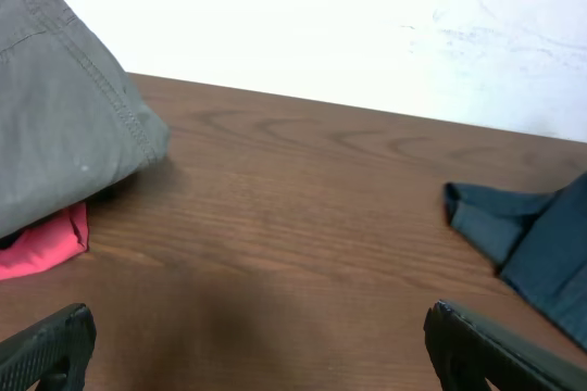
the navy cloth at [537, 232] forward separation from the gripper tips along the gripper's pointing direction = 276 millimetres
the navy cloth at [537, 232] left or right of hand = right
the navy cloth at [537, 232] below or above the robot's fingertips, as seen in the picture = above
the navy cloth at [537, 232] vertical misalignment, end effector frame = 145 millimetres down
